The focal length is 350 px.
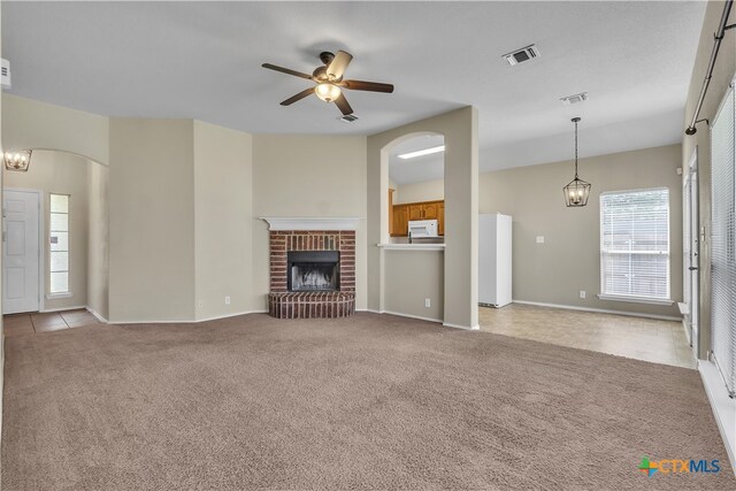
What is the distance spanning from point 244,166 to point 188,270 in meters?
1.85

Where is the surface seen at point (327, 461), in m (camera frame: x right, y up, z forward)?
(-0.21, -1.12, 1.83)

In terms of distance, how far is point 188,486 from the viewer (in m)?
1.65

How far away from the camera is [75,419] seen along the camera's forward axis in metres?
2.29

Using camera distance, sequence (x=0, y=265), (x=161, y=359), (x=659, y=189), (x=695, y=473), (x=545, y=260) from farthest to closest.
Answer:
1. (x=545, y=260)
2. (x=659, y=189)
3. (x=161, y=359)
4. (x=0, y=265)
5. (x=695, y=473)

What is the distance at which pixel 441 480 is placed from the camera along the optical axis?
1696 millimetres

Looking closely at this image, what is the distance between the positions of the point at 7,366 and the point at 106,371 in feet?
3.41

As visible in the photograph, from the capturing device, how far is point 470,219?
4.59 metres

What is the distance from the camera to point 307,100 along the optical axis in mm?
4359

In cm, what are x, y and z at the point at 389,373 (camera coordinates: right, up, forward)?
(19, -111, 307)

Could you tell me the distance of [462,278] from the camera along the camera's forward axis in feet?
15.3

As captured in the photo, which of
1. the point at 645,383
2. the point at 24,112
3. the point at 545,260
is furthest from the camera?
the point at 545,260

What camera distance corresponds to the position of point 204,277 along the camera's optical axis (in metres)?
5.13

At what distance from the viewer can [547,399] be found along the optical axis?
2562 mm

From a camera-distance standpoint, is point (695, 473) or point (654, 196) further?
point (654, 196)

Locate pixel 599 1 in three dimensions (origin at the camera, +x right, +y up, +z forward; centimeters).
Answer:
(170, 179, 259)

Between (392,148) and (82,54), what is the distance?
4027 mm

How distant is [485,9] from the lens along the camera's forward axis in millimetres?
2656

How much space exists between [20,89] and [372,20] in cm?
406

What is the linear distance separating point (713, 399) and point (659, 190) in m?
4.12

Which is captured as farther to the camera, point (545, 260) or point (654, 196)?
point (545, 260)

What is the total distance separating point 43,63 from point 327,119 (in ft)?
9.90

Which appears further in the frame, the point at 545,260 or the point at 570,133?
the point at 545,260
